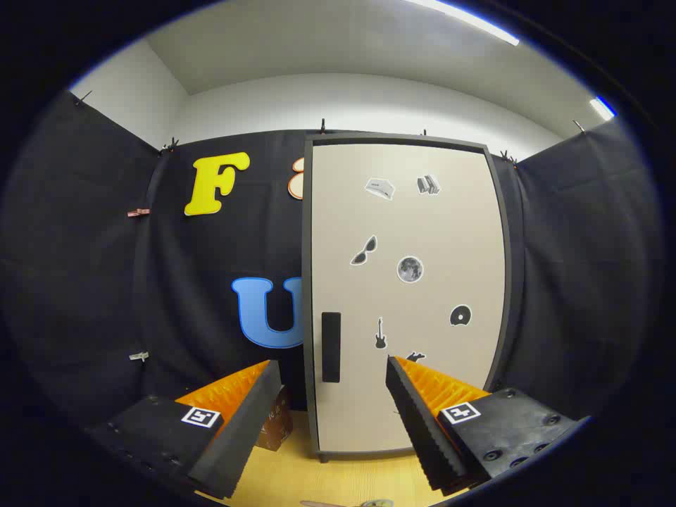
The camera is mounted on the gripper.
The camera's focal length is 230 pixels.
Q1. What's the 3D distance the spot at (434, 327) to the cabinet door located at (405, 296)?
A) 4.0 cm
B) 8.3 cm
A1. B)

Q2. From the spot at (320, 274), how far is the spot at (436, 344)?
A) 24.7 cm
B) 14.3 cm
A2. A)

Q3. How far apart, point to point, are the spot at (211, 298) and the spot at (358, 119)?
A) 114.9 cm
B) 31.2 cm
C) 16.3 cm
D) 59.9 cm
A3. A)

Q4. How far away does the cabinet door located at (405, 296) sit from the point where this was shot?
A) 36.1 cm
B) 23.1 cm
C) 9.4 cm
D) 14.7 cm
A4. A)

